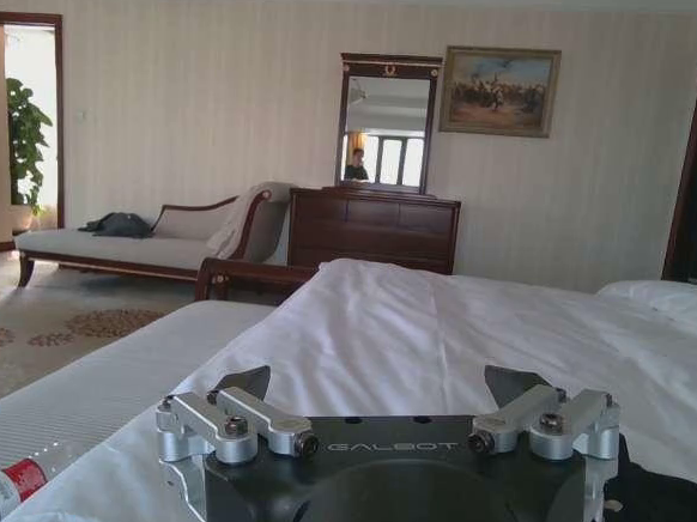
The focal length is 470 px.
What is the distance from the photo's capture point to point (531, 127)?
3464 millimetres

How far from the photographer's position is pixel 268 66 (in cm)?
369.1

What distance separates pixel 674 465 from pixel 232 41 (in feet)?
12.911

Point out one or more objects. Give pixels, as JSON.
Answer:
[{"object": "mirror", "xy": [386, 122]}]

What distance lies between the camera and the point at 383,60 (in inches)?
136.85

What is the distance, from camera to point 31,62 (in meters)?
4.300

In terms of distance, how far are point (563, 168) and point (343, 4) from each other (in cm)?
205.9

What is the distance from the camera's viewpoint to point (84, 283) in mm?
3643

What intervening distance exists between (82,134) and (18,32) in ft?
4.086

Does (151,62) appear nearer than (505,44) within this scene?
No

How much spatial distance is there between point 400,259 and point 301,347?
2.487m

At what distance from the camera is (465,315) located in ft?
3.699

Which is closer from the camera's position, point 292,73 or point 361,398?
point 361,398

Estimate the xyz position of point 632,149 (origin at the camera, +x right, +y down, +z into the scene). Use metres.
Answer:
(2.068, -0.814, 3.387)

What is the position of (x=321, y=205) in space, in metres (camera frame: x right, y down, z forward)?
(-0.186, -0.386, 3.280)

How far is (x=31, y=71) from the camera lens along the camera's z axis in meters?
4.314

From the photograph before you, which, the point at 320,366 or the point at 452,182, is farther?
the point at 452,182

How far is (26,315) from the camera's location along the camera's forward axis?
2.796m
